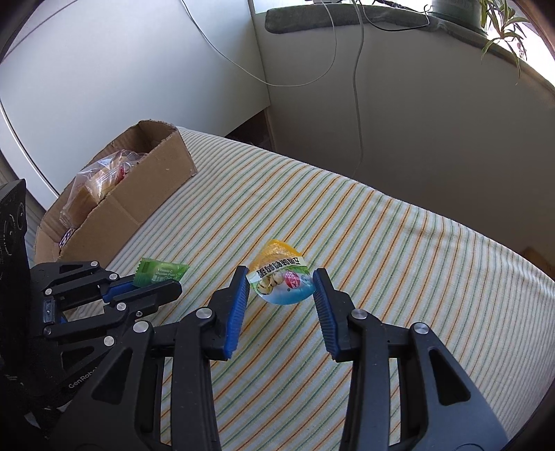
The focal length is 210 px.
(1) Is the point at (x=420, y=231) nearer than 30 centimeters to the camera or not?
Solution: Yep
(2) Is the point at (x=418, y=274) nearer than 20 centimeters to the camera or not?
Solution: Yep
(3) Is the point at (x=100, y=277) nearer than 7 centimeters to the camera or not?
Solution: Nope
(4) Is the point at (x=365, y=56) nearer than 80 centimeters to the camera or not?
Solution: Yep
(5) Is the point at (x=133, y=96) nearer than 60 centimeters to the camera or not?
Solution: Yep
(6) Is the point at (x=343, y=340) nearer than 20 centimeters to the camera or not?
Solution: Yep
